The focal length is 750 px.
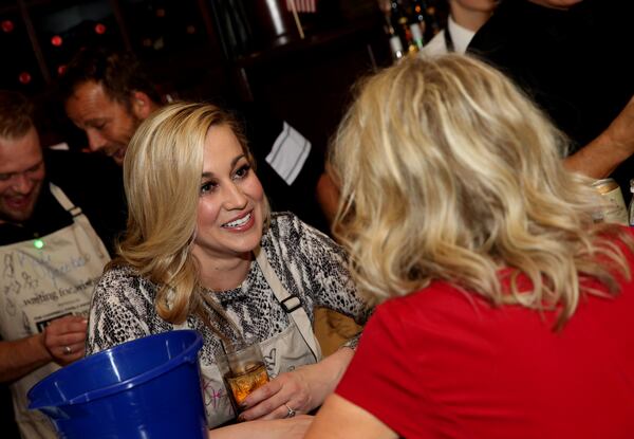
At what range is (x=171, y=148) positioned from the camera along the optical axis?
196cm

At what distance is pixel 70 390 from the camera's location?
144 cm

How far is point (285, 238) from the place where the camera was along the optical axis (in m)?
2.25

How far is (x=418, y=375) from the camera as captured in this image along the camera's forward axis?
111 centimetres

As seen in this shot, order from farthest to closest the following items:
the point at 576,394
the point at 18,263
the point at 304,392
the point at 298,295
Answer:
1. the point at 18,263
2. the point at 298,295
3. the point at 304,392
4. the point at 576,394

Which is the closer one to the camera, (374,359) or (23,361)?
(374,359)

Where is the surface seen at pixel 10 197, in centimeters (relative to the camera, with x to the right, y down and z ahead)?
(-109, -8, 268)

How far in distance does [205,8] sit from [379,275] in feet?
9.58

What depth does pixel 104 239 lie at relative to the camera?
2.81m

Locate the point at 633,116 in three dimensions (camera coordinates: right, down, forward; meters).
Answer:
(0.83, -0.27, 1.98)

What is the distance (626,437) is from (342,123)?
0.67 meters

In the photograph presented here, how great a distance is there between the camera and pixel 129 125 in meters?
2.84

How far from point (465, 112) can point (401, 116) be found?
98mm

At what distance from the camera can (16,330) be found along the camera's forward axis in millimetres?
2734

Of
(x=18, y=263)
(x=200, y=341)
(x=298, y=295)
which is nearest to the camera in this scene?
(x=200, y=341)

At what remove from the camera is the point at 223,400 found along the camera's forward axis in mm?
1975

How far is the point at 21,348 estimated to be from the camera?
2.54 metres

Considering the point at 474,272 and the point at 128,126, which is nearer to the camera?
the point at 474,272

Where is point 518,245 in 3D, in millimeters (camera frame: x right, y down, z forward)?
(300, 39, 1126)

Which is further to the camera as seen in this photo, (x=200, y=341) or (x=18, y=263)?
(x=18, y=263)

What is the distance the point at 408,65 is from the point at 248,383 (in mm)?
811

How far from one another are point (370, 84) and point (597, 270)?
0.46 meters

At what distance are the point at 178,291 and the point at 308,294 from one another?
0.40 m
